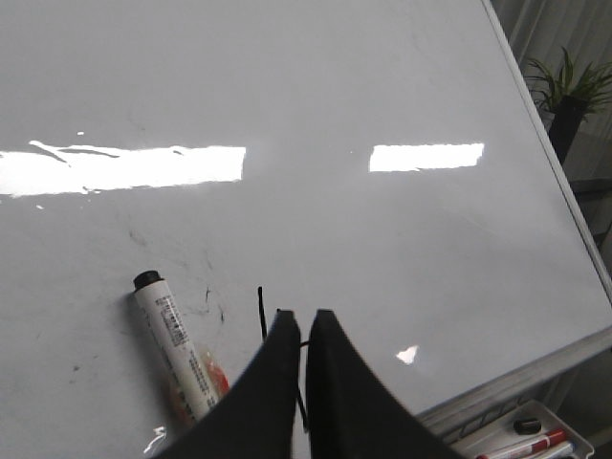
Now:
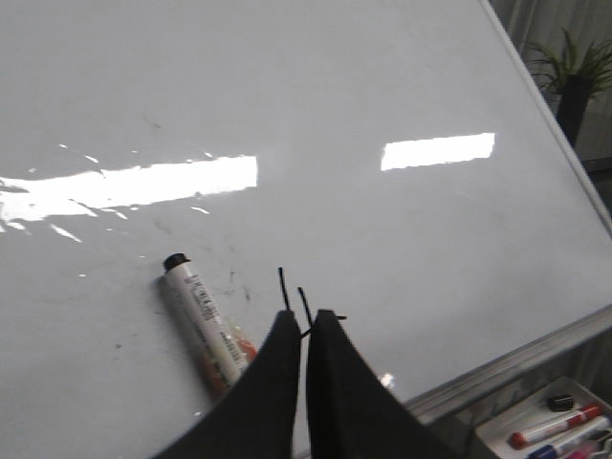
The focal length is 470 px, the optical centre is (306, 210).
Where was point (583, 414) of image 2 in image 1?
[549, 439]
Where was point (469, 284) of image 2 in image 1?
[452, 311]
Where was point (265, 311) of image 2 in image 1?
[240, 334]
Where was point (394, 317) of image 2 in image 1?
[373, 344]
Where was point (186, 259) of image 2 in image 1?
[160, 278]
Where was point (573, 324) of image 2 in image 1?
[550, 356]
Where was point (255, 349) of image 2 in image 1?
[226, 375]
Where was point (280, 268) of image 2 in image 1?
[260, 287]
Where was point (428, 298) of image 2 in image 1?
[409, 325]
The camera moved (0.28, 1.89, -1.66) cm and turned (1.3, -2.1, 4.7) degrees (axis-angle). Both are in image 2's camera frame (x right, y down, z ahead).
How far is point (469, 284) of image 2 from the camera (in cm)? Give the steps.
Match in image 1: (452, 311)
Lens distortion: small
With the camera's turn undone = (452, 311) rotated by (-1.3, 2.1, -4.7) degrees = (480, 310)
Shift in y = 310 - 284 = 26 px
Pixels from centre = 310 - 210 = 100 px
Depth = (focal length · move down - pixels from centre · move ahead) / shift = (470 · 1.89 - 100 · (-1.66)) / 26 = (888.3 - (-166)) / 26 = 1054.3 / 26 = 40.5 cm
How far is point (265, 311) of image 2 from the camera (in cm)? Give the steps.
Match in image 1: (240, 334)
Lens distortion: small
With the camera's turn undone = (240, 334) rotated by (-1.3, 2.1, -4.7) degrees = (268, 349)
Shift in y = 349 - 311 = 38 px
Pixels from centre = 349 - 210 = 139 px
Depth = (focal length · move down - pixels from centre · move ahead) / shift = (470 · 1.89 - 139 · (-1.66)) / 38 = (888.3 - (-230.74)) / 38 = 1119.04 / 38 = 29.4 cm
